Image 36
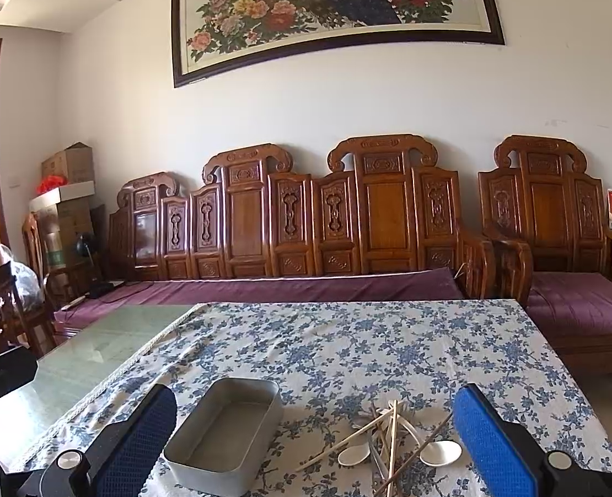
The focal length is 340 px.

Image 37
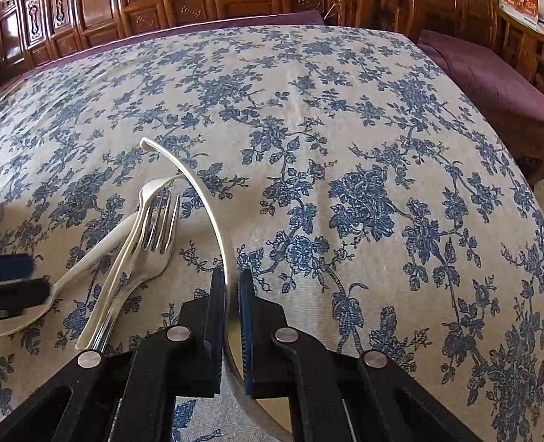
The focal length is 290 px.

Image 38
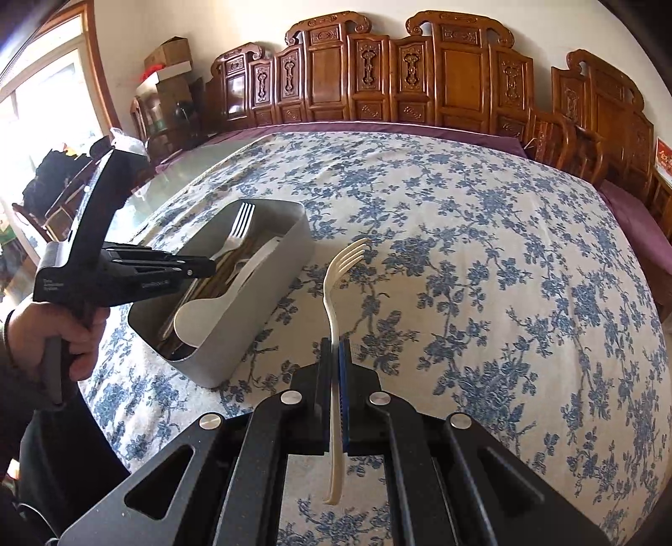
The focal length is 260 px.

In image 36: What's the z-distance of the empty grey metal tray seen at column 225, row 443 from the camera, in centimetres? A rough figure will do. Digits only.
45
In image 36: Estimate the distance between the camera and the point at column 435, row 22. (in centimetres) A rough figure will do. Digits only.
133
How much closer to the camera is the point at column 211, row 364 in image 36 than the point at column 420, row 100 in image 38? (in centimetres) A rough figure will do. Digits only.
26
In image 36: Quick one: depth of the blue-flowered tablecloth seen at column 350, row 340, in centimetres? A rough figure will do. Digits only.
74
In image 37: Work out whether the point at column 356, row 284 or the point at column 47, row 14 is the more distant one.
point at column 47, row 14
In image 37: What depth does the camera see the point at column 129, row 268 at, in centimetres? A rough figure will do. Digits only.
16
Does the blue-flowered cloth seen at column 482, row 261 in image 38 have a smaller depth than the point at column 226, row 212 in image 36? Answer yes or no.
yes
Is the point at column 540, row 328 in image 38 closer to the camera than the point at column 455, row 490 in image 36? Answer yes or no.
yes
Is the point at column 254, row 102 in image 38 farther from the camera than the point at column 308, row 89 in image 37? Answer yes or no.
yes
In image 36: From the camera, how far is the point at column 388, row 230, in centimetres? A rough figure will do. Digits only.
154
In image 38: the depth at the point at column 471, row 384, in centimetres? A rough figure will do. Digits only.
17
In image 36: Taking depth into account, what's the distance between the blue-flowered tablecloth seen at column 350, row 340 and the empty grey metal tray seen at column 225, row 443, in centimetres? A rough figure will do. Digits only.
38
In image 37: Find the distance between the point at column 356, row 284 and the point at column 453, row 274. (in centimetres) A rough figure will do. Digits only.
7
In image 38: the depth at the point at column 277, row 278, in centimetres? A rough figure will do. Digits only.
24
